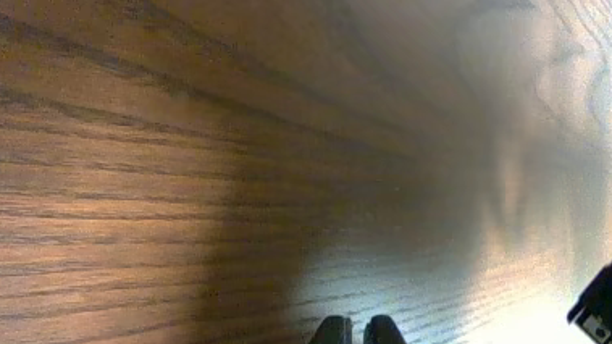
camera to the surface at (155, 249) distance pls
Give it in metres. 0.144m
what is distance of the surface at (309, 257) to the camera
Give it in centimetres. 18.9cm
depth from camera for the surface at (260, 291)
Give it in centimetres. 17.5cm
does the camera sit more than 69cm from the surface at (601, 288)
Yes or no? No
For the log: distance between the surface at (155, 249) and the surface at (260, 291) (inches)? 1.7in
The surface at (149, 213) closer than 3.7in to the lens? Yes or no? No
